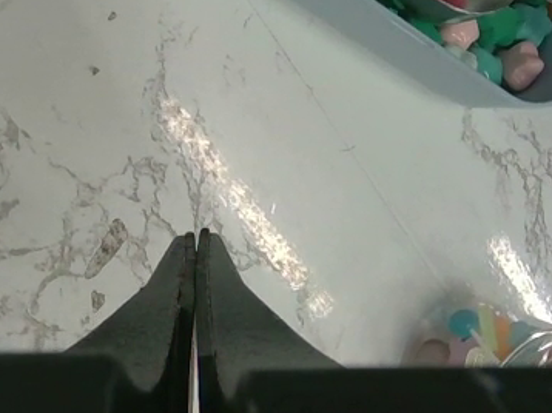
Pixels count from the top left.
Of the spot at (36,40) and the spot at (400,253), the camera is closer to the spot at (36,40).
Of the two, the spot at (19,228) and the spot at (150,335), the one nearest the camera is the spot at (150,335).
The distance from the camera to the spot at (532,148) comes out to 335 millimeters.
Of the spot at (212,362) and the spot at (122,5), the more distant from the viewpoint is the spot at (122,5).
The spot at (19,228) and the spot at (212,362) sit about 176 millimeters from each other.
